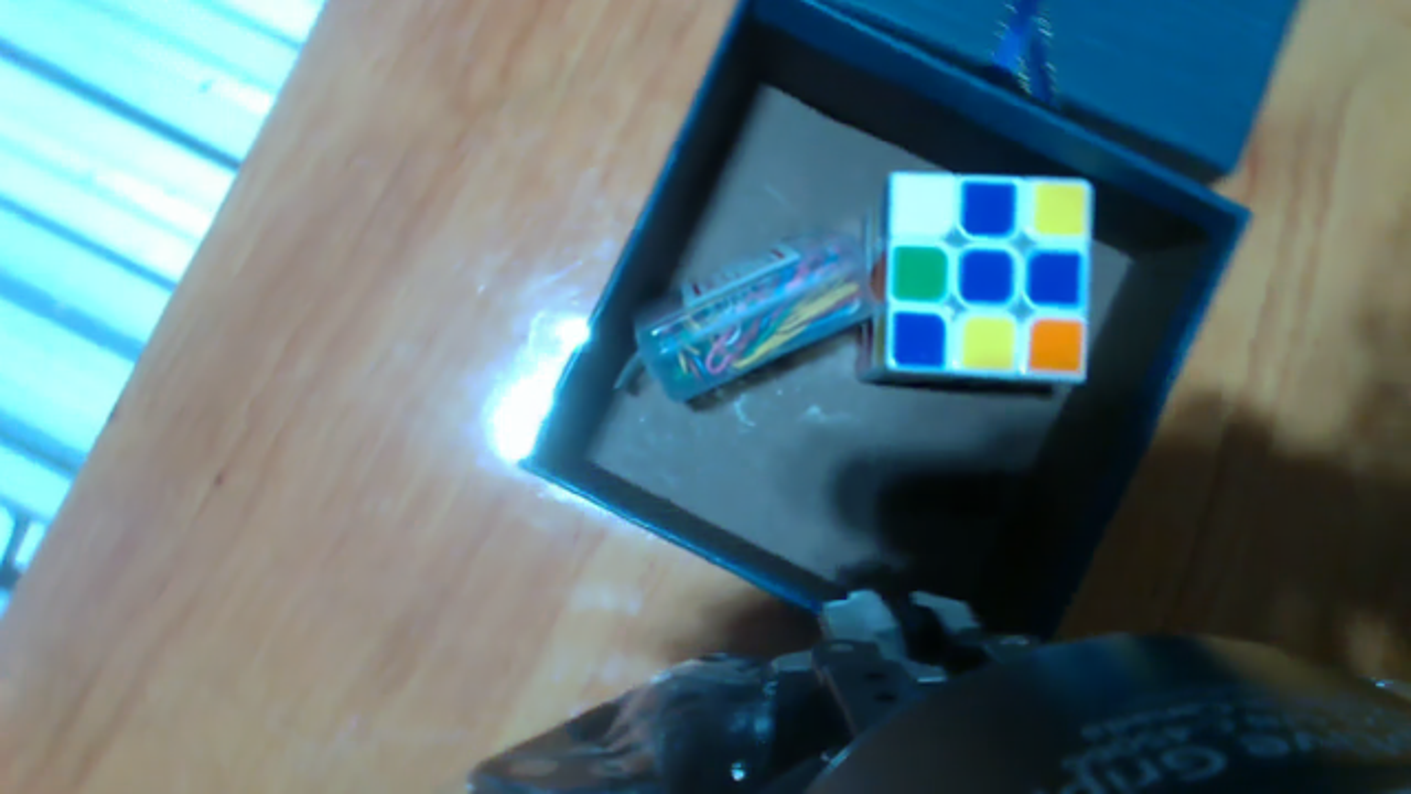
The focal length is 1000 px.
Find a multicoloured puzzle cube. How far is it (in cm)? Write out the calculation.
Position in the image: (977, 239)
Endpoints: (874, 275), (1088, 283)
Size in pixels = √((1088 − 874)² + (283 − 275)²) = 214 px
Physical size ≈ 5.8 cm
Depth = focal length × physical size ÷ size in pixels = 1000 × 5.8 ÷ 214 = 27.1 cm
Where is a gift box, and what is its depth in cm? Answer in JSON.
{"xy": [841, 484], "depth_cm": 33.2}
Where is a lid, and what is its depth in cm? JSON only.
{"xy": [1158, 62], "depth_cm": 30.5}
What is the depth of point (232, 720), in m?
0.331
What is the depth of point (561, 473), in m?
0.269
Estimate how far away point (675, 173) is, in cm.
27.4
